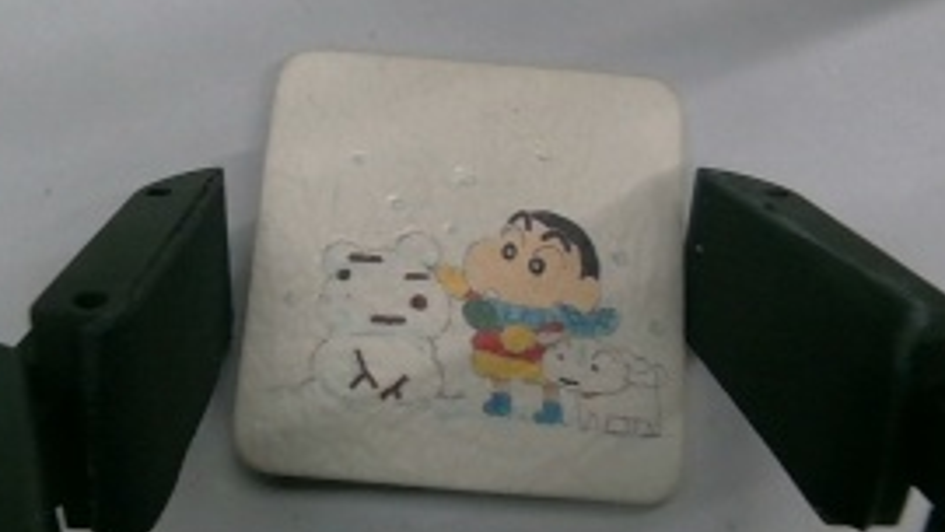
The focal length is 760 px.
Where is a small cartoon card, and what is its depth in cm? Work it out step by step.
Position in the image: (463, 316)
Edges: (255, 259), (681, 294)
Span in pixels = sqrt((681 - 255)**2 + (294 - 259)**2) = 427 px
True span ~ 5.0 cm
Distance = focal length * true span / span in pixels = 760 * 5.0 / 427 = 8.9 cm
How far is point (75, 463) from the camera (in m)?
0.064
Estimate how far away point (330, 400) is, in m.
0.085
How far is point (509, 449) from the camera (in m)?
0.085
